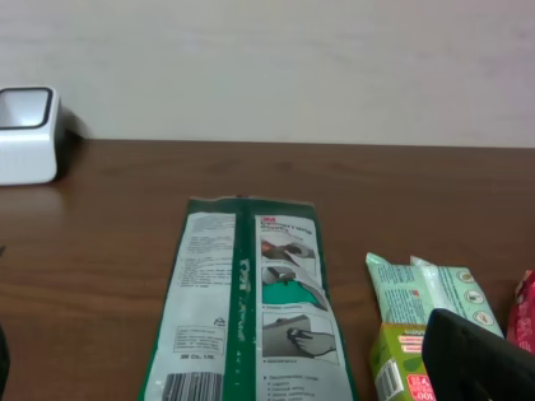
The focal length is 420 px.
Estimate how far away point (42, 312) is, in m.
0.325
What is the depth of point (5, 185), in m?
0.495
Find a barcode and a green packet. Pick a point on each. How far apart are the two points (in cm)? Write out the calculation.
Barcode: pixel (192, 391), depth ≈ 25.2 cm
Green packet: pixel (419, 287), depth ≈ 31.9 cm
Difference in the image plane ≈ 18.1 cm
Depth difference = 31.9 - 25.2 = 6.7 cm
Straight-line distance = sqrt(difference in the image plane^2 + depth difference^2) = sqrt(18.1^2 + 6.7^2) = 19.3 cm
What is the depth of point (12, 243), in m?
0.400
